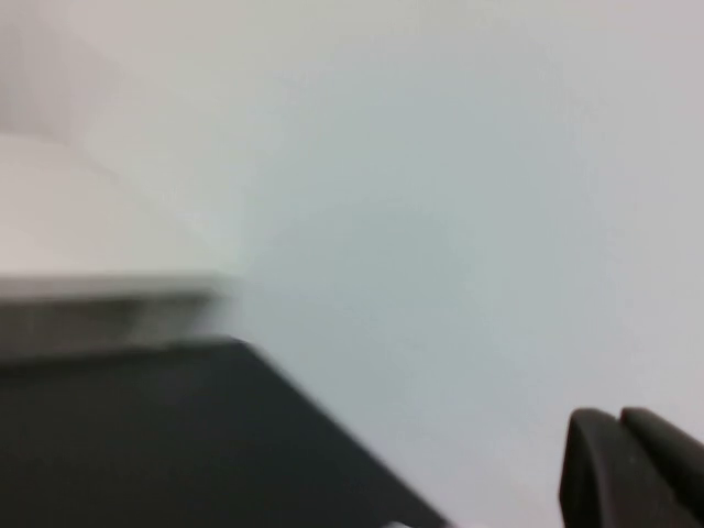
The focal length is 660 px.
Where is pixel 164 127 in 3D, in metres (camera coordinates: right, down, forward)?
(-0.281, -0.229, 1.052)

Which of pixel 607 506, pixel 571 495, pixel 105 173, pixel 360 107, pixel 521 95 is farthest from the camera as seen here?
pixel 105 173

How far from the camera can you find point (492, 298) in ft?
2.107

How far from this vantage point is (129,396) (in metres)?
0.665

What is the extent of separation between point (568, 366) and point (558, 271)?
0.280 ft

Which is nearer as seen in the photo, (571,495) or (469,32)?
(571,495)

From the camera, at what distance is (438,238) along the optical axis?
2.259 feet

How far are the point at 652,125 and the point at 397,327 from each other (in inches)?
12.43

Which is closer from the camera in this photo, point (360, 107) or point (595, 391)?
point (595, 391)

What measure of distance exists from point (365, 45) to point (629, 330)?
0.430m

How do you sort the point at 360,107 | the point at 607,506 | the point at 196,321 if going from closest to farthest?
1. the point at 607,506
2. the point at 360,107
3. the point at 196,321

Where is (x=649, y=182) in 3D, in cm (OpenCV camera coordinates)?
(25.0, -7.3, 54.7)

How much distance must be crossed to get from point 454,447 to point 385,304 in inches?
6.61

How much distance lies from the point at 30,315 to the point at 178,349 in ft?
0.637

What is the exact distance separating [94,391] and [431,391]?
13.23 inches

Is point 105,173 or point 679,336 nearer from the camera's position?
point 679,336

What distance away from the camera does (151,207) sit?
3.564ft

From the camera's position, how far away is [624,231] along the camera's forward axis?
561 millimetres

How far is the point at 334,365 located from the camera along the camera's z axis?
0.782m

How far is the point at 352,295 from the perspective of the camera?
30.19 inches

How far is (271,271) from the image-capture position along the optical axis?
34.21 inches

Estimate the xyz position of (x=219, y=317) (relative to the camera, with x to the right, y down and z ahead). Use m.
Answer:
(-0.175, 0.065, 0.942)

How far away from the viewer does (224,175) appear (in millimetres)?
949
